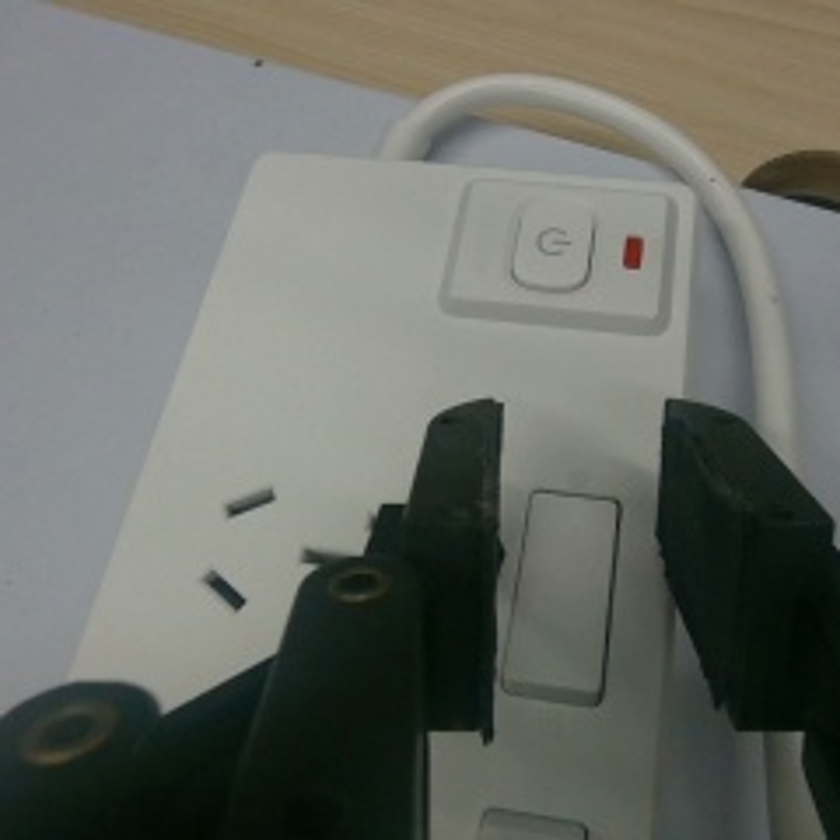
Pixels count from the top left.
what depth is the square power button located at (x=554, y=250) at
No need to be exact.
Answer: That's 0.13 meters.
Any idea how far the narrow white rectangular panel located at (x=558, y=593) is from the square power button located at (x=554, y=250)? No need to be exact.
Answer: Around 0.06 meters, point to point.
Which one's nearer, the narrow white rectangular panel located at (x=558, y=593) or the small red indicator located at (x=631, y=253)?
Answer: The narrow white rectangular panel, I think.
